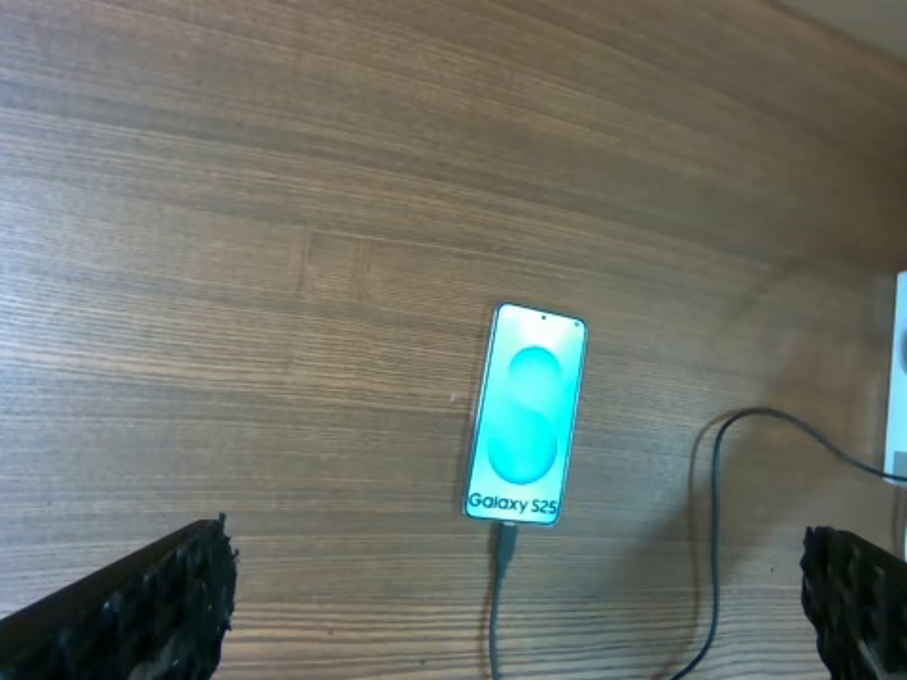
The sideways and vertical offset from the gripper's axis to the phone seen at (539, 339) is 1 centimetre to the right and 11 centimetres down.
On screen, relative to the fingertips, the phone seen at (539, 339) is higher.
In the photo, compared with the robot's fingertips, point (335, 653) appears lower.
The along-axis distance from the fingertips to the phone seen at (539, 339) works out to 31 centimetres.
